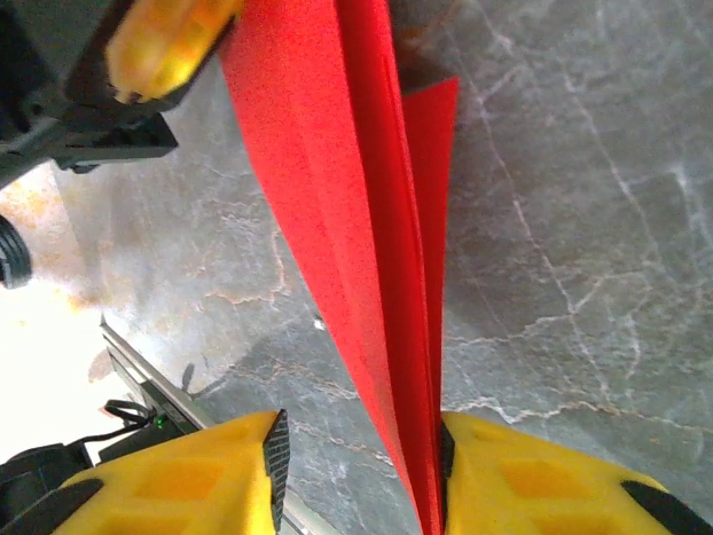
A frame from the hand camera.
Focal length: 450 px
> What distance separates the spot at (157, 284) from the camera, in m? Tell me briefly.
Maybe 0.314 m.
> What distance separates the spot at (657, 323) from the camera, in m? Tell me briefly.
Maybe 0.074 m.
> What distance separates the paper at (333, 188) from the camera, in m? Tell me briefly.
Maybe 0.105 m.
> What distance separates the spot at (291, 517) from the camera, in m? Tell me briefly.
Maybe 0.253 m.
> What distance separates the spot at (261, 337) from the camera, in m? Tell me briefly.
Maybe 0.203 m.
